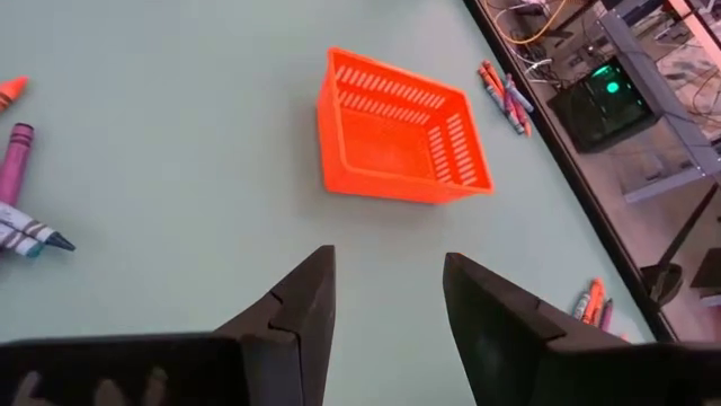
With the orange crayon at pixel (11,88) held fixed, is a leftward move what the gripper needs to line up with it?
A. No B. Yes
Answer: B. Yes
What horizontal direction in the frame should the pink crayon at pixel (24,133) be shifted so that it lines up with the gripper?
A. right B. left
Answer: A. right
